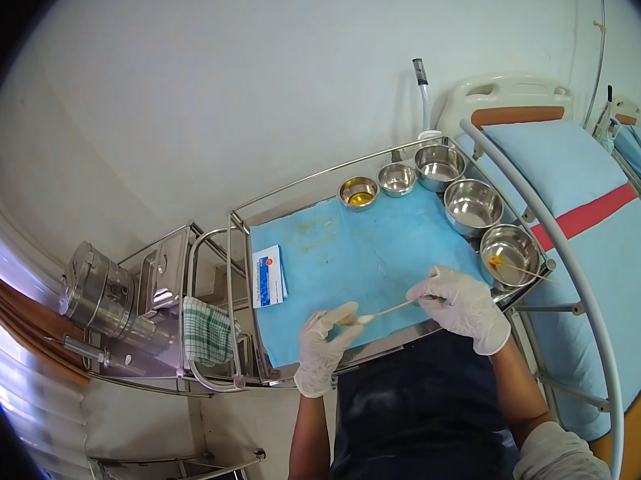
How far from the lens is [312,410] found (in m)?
0.322

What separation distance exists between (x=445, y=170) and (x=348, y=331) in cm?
42.4

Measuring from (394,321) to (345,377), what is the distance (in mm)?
314

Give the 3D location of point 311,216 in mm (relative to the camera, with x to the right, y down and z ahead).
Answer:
(-20, -53, 550)

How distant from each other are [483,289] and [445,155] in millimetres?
340

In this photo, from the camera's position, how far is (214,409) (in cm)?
115.9

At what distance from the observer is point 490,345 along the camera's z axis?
0.232 meters

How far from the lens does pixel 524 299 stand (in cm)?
51.0

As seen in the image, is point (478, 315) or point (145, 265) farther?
point (145, 265)

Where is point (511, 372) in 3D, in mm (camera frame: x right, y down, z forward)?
(248, 178, 214)

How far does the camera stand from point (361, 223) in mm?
503

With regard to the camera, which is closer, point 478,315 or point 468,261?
point 478,315

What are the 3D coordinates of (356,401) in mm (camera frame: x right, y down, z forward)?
(75, 376, 476)

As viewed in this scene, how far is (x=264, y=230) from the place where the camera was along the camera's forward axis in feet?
1.861

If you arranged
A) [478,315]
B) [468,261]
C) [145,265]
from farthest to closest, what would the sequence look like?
[145,265] → [468,261] → [478,315]

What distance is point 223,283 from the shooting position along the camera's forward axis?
4.891 feet

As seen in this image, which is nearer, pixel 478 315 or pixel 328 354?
pixel 478 315

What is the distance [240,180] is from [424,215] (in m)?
1.228

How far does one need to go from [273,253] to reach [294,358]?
0.221m

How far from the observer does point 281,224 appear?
1.851ft

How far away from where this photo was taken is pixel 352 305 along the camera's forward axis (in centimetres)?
35.5

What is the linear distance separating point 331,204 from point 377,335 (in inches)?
11.96

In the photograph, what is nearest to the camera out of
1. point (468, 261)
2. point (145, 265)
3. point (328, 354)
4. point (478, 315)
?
point (478, 315)
